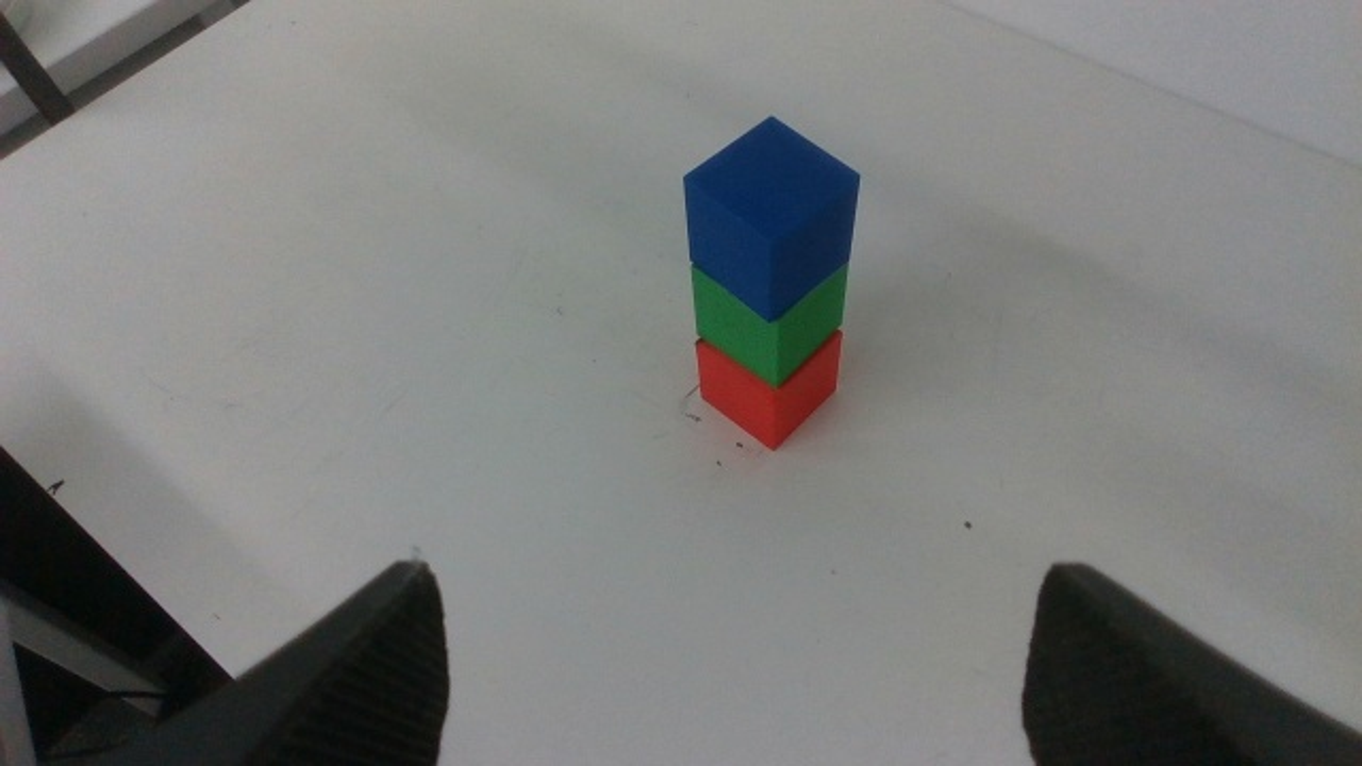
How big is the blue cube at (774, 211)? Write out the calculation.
Real size ~ 7.1 cm
Endpoints: (703, 270), (836, 161)
Size in pixels = sqrt((836 - 703)**2 + (270 - 161)**2) = 172 px
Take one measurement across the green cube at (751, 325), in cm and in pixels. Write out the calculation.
Real size ~ 6.5 cm
Endpoints: (696, 325), (839, 325)
Size in pixels = 839 - 696 = 143 px
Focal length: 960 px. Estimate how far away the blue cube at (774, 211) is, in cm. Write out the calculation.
Distance = focal length * real size / size in pixels = 960 * 7.1 / 172 = 39.6 cm
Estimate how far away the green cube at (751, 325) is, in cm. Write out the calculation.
Distance = focal length * real size / size in pixels = 960 * 6.5 / 143 = 43.6 cm
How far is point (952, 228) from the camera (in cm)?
57.2
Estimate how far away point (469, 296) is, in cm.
55.1
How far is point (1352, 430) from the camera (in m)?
0.484
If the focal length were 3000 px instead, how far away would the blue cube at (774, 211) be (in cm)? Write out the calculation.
Distance = focal length * real size / size in pixels = 3000 * 7.1 / 172 = 123.8 cm
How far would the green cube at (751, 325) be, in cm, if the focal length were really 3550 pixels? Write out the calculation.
Distance = focal length * real size / size in pixels = 3550 * 6.5 / 143 = 161.4 cm
